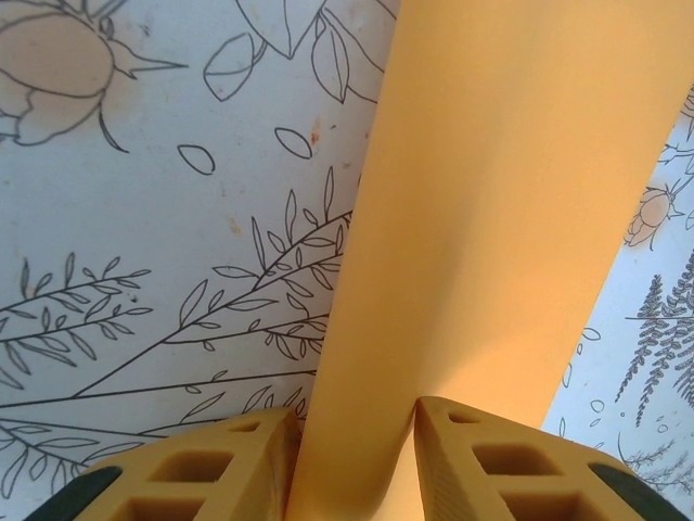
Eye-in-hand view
- fingertips → the orange-yellow paper at 526,114: 2.8 inches.
